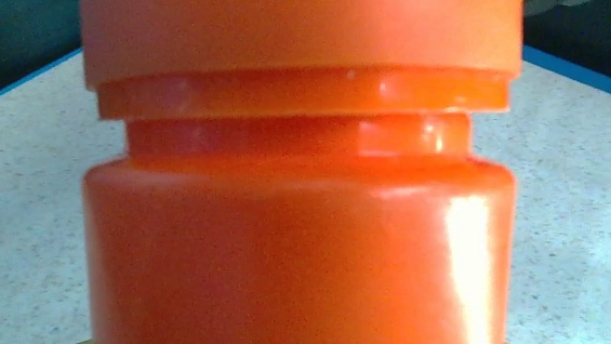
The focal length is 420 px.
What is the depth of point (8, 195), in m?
0.373
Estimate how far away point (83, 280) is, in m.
0.327
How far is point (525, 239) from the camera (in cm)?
37.6
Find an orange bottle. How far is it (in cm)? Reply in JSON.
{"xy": [297, 225], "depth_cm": 4.3}
